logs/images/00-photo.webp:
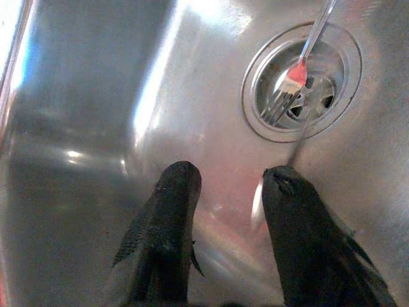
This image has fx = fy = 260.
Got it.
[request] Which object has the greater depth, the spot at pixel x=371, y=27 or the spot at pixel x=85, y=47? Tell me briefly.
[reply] I'd go with the spot at pixel x=85, y=47.
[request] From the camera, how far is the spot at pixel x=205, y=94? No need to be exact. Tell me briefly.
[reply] Its depth is about 0.28 m.
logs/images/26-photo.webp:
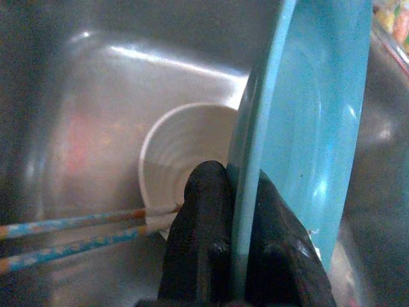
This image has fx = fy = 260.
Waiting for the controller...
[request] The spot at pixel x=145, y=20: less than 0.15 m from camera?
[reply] No.
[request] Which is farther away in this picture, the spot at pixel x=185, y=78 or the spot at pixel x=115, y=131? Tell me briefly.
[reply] That would be the spot at pixel x=185, y=78.
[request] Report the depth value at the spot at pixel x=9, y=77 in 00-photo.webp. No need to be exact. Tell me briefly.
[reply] That's 0.24 m.
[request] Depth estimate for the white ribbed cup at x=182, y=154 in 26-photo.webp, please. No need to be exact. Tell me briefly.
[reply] I'd say 0.29 m.
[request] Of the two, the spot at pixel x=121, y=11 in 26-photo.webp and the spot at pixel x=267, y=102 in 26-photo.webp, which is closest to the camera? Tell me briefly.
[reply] The spot at pixel x=267, y=102 in 26-photo.webp is closest.
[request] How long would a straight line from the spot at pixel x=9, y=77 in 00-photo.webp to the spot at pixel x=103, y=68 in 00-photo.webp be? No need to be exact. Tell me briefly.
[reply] About 0.09 m.
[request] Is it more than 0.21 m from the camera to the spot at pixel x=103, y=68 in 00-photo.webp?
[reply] Yes.
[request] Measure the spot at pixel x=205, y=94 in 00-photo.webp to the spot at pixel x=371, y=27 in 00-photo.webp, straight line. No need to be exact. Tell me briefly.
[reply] roughly 0.16 m
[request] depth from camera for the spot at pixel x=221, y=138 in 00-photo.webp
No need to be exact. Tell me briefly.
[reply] 0.27 m.
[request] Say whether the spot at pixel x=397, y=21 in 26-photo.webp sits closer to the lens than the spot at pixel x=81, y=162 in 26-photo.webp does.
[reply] No.
